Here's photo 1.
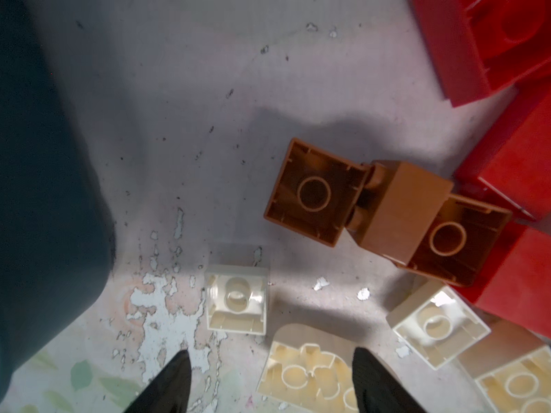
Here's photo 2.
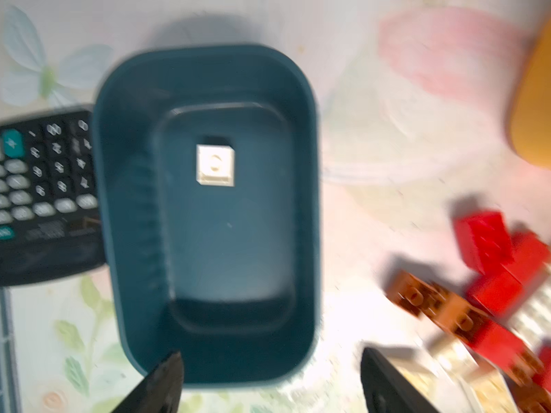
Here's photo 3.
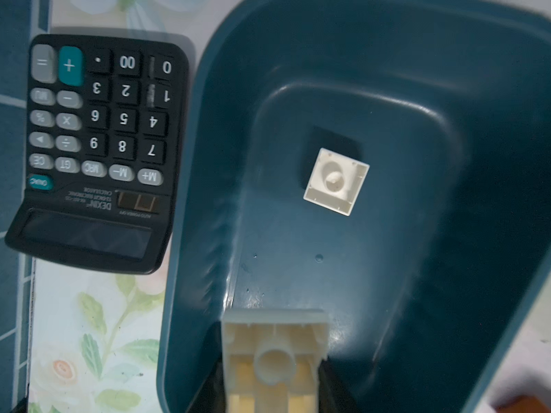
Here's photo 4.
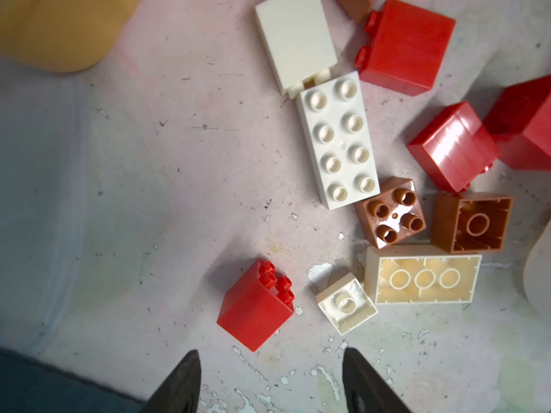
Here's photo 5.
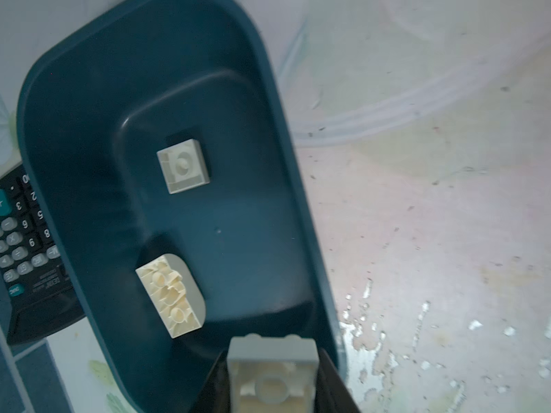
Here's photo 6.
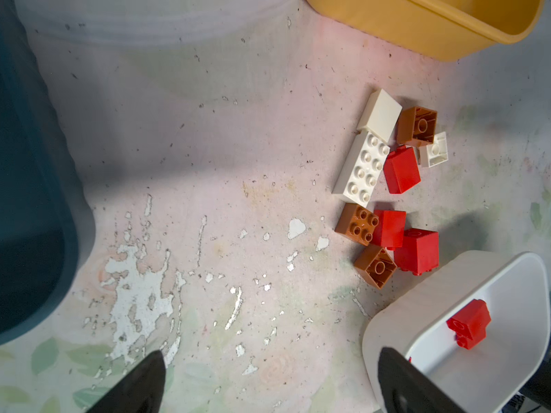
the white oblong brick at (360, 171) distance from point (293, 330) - 16.8 cm
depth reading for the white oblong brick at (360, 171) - 23.1 cm
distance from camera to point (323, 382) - 25.8 cm
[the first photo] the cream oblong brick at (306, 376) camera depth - 11.8 cm
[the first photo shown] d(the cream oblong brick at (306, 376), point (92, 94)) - 17.0 cm
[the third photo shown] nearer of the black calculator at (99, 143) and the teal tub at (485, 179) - The teal tub
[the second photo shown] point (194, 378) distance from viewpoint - 18.6 cm
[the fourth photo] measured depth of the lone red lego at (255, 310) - 14.0 cm
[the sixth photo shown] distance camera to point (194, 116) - 19.3 cm
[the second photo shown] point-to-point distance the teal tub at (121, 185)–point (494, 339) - 36.5 cm
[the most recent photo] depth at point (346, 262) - 25.7 cm
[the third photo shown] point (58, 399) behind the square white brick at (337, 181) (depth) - 8.4 cm
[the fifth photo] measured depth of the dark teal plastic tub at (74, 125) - 16.9 cm
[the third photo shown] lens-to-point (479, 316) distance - 11.4 cm
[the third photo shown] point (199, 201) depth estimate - 12.7 cm
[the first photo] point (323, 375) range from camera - 11.8 cm
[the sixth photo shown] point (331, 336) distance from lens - 25.7 cm
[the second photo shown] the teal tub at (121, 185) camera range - 18.7 cm
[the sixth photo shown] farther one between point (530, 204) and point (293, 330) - Point (530, 204)
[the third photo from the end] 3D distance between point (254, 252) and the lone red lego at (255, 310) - 3.8 cm
